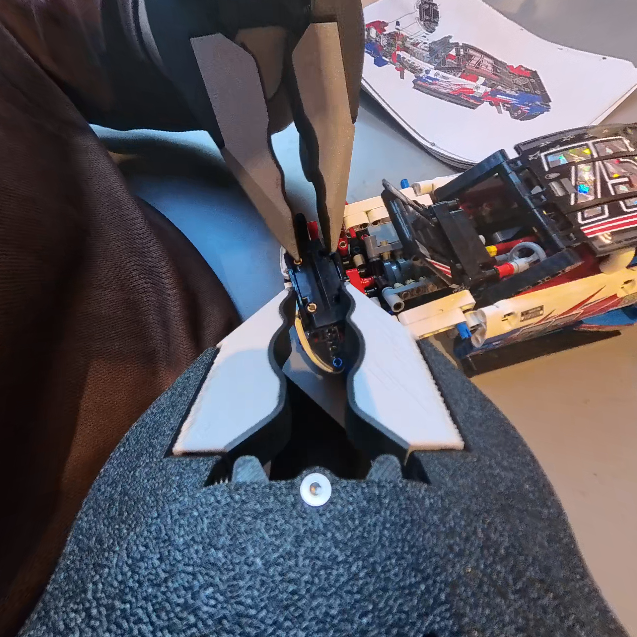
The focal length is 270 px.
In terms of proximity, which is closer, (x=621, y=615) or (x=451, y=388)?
(x=451, y=388)

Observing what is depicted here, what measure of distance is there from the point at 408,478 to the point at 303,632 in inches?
1.50

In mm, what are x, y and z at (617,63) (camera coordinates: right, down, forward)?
(277, -236, 247)

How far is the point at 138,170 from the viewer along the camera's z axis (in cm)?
25.7

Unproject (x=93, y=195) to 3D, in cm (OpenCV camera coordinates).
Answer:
(-12.1, -6.6, 14.4)

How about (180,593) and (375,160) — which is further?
(375,160)

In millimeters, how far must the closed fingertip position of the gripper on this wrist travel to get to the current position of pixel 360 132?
194

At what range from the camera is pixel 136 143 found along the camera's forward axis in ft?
0.893

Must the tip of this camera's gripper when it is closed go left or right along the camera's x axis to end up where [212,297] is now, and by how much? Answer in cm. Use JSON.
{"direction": "left", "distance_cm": 7.0}

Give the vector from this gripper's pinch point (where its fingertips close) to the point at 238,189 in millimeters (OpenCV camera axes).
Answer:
(-71, -101, 87)

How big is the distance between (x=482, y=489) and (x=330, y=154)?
146mm

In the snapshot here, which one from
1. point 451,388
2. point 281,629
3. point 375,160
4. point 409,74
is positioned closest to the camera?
point 281,629

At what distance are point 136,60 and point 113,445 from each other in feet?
0.830

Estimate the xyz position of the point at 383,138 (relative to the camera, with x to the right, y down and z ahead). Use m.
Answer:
(0.060, -0.166, 0.247)

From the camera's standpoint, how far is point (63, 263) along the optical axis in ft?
0.381

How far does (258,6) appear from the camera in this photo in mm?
114

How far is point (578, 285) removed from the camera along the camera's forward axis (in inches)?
5.31

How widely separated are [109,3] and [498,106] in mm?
312

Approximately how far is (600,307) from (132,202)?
0.875 feet

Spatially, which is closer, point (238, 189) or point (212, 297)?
point (212, 297)

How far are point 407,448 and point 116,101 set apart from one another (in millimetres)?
319

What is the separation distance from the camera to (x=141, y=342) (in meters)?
0.131

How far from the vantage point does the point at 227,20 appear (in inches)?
4.47

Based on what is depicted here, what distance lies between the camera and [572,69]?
25.6 centimetres

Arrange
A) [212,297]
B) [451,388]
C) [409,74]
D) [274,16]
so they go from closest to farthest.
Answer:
[451,388], [274,16], [212,297], [409,74]

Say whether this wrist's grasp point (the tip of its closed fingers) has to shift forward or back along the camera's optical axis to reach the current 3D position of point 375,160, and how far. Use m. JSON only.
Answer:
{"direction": "forward", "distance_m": 0.086}

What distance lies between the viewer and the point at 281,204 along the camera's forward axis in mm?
137
